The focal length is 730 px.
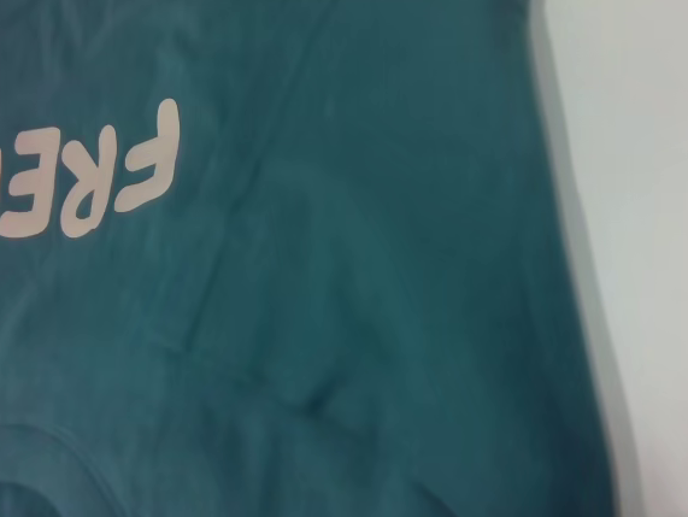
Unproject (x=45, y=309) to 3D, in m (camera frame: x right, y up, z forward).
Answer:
(-0.125, -0.021, 0.310)

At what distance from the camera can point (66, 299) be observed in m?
0.304

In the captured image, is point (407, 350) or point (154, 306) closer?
point (407, 350)

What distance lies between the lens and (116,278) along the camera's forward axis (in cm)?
29.2

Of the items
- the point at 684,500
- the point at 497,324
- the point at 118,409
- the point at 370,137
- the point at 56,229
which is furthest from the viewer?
the point at 56,229

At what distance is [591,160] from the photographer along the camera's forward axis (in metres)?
0.206

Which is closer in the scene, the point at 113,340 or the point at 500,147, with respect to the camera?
the point at 500,147

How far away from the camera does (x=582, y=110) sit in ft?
0.692

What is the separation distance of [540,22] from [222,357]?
152mm

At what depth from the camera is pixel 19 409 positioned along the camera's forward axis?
0.305 meters

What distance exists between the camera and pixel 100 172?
310mm

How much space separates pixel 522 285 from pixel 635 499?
62mm

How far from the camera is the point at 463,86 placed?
0.751 ft

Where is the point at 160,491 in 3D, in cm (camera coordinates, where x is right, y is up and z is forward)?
(-6.4, -8.1, 25.9)

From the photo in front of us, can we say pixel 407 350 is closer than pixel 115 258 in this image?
Yes

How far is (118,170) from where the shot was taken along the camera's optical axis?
305mm

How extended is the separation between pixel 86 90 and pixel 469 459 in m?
0.232

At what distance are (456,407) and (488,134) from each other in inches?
3.24

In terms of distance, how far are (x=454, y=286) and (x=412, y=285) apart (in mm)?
14

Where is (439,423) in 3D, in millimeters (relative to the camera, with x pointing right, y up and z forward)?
(27, -48, 211)

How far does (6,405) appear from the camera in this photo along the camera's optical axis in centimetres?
30.9

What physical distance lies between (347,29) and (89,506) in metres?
0.198

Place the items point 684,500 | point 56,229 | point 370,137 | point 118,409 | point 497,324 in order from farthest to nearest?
point 56,229, point 118,409, point 370,137, point 497,324, point 684,500
